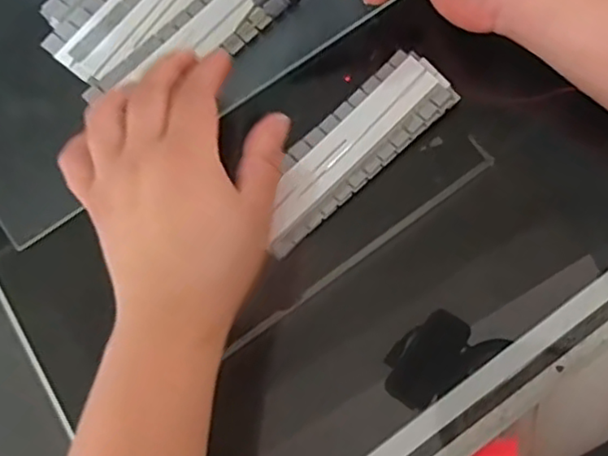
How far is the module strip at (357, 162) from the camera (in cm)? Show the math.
Endpoints: (269, 248), (451, 85)
Physical span ≈ 13.0 cm
Span in pixels = sqrt((451 - 269)^2 + (248 - 85)^2) = 244 px
Focal length ≈ 650 px
Depth = focal length * physical span / span in pixels = 650 * 13.0 / 244 = 34.6 cm
